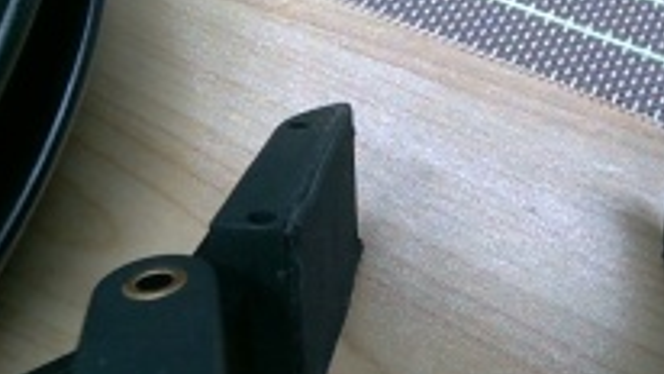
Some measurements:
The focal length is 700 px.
If you stretched a string from the surface at column 433, row 72 straight to the surface at column 394, row 372, how long would it be? About 2.0 inches apart.
Say the depth of the surface at column 220, row 288. Around 2.9 inches.
Please report the distance between the lens and the surface at column 427, row 343. Close to 4.0 inches.
The surface at column 365, row 188 is how far from the camera? Around 4.5 inches.
Relative to the surface at column 394, row 372, how far back does the surface at column 401, row 82 sit? That's about 0.8 inches.
how far away is the surface at column 433, row 72 from the camera in this shot The surface at column 433, row 72 sits about 4.8 inches away.
Could you tell me how far apart the surface at column 401, row 82 and the surface at column 220, row 288 really are? ~2.4 inches
Find the depth of the surface at column 352, row 288. That's 4.3 inches.
